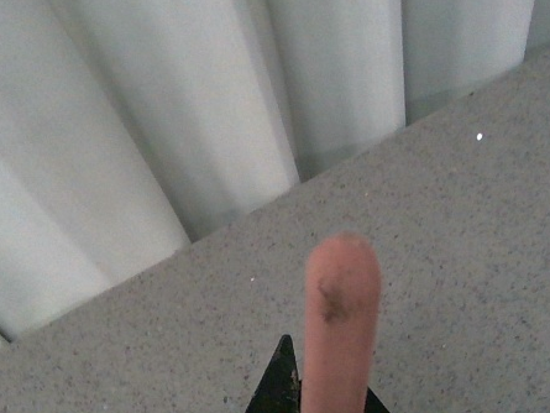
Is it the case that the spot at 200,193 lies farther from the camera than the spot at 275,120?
Yes
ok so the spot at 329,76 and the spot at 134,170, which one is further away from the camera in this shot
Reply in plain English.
When the spot at 329,76 and the spot at 134,170 are compared by camera distance, the farther is the spot at 329,76.
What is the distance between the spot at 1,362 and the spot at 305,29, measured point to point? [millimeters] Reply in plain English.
Measured in 3D, the distance from the spot at 1,362 to the spot at 305,29 is 348 mm.
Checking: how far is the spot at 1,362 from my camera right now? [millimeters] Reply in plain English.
The distance from the camera to the spot at 1,362 is 362 mm.
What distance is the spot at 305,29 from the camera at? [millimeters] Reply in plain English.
The depth of the spot at 305,29 is 386 mm.
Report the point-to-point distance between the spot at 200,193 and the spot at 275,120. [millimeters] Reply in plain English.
As the crow flies, the spot at 200,193 to the spot at 275,120 is 100 mm.
